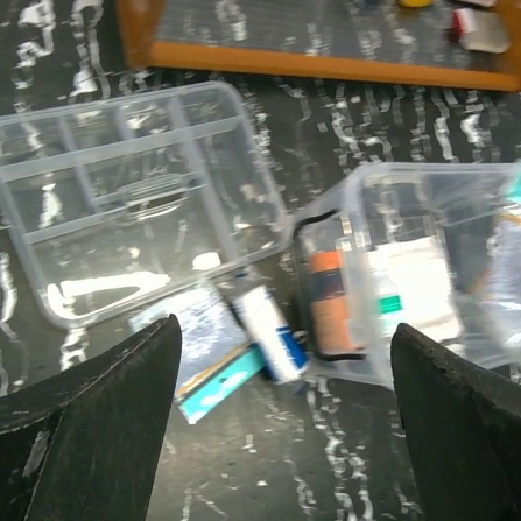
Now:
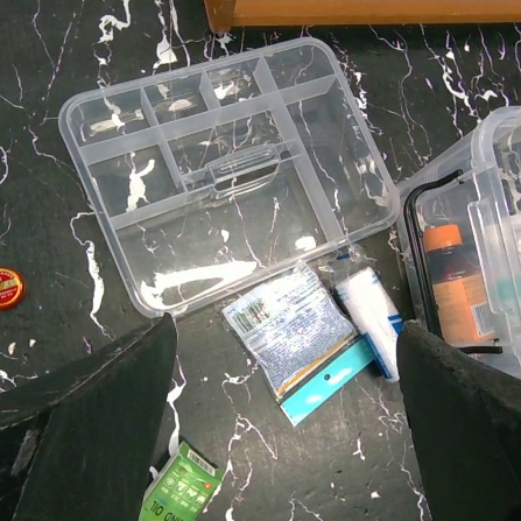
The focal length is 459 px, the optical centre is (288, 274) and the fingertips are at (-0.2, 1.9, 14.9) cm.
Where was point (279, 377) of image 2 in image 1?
[179, 380]
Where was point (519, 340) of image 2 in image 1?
[373, 350]
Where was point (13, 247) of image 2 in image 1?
out of view
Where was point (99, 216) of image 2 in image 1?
[12, 230]
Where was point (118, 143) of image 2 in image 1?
[35, 165]
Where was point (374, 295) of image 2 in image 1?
[266, 309]
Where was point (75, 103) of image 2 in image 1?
out of view
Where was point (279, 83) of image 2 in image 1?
[190, 118]
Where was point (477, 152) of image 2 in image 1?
[347, 196]
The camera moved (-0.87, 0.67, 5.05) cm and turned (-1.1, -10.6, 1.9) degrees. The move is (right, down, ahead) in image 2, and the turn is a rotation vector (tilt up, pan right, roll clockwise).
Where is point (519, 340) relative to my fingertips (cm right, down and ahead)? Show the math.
In image 1: (373, 350)
Lens distortion: small
Corrected for the turn = (373, 350) rotated by (1.1, 10.6, -1.9) degrees = (467, 340)
Disparity in x = 467 - 519 = -52 px
Pixels from centre = 467 - 288 = 179 px
Depth = (focal length × move right - pixels from centre × move ahead) / disparity = (459 × (-0.87) - 179 × 5.05) / (-52) = (-399.33 - 903.95) / (-52) = -1303.28 / (-52) = 25.1 cm
Right of the camera = (x - centre x) × depth / focal length = (519 - 288) × 25.1 / 459 = 12.6 cm
Down from the camera = (y - centre y) × depth / focal length = (340 - 274) × 25.1 / 459 = 3.6 cm
From the fingertips = (right, down, depth) - fingertips = (12.6, 3.6, 25.1) - (-0.2, 1.9, 14.9) = (12.8, 1.7, 10.2) cm
Is that point where the fingertips would close? no
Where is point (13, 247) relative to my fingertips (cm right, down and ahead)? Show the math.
In image 1: out of view, so can't triangulate
Depth by eye ≈ 29.0 cm
Right of the camera ≈ -17.6 cm
Down from the camera ≈ -1.7 cm
From the fingertips = (right, down, depth) - fingertips = (-17.6, -1.7, 29.0) - (-0.2, 1.9, 14.9) = (-17.4, -3.6, 14.1) cm
Is that point where the fingertips would close? no
